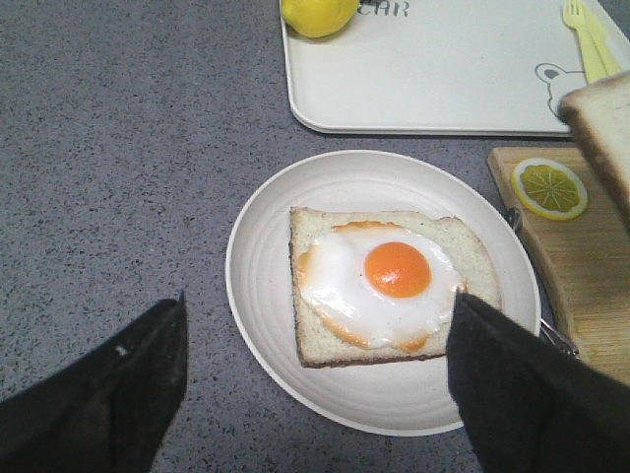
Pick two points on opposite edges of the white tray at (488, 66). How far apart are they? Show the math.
Physical size ≈ 31.0 cm
Edges: (286, 67), (581, 67)
Apparent size = 581 − 286 = 295 px
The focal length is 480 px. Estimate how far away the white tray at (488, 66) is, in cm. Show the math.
Distance = focal length × physical size ÷ apparent size = 480 × 31.0 ÷ 295 = 50.4 cm
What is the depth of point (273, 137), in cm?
39.8
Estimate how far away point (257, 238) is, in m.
0.33
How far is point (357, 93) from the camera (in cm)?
44.1
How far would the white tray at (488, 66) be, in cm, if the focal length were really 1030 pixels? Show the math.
Distance = focal length × physical size ÷ apparent size = 1030 × 31.0 ÷ 295 = 108.2 cm
